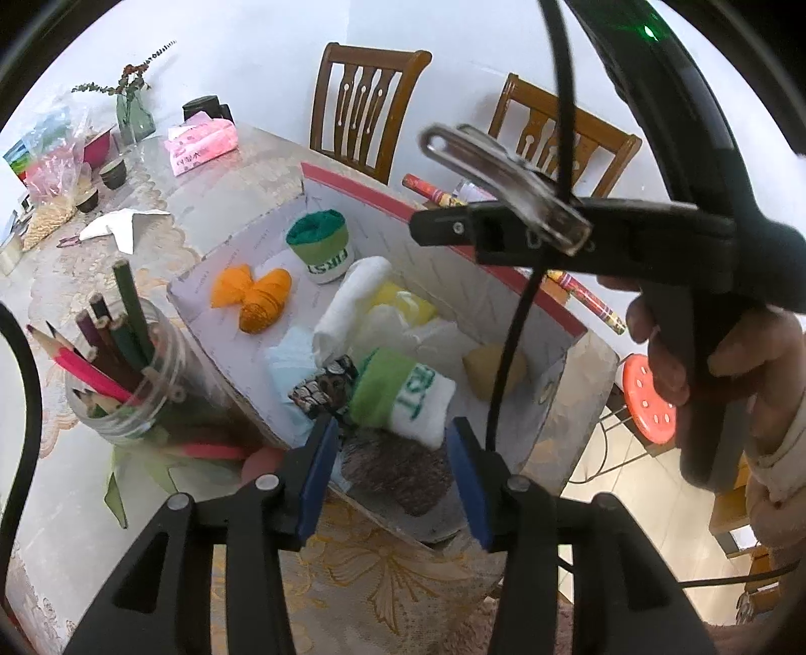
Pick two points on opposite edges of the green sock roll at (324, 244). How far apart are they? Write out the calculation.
Actual span ≈ 4.7 cm
Edges: (302, 260), (348, 228)
Span in the image = √((348 - 302)² + (260 - 228)²) = 56 px
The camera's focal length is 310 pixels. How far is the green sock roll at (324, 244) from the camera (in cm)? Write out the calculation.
Depth = focal length · actual span / span in the image = 310 · 4.7 / 56 = 26.0 cm
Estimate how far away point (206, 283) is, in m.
0.238
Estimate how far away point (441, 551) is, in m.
0.131
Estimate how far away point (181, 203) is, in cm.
34.8
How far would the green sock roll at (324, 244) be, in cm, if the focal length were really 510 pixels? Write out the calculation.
Depth = focal length · actual span / span in the image = 510 · 4.7 / 56 = 42.8 cm
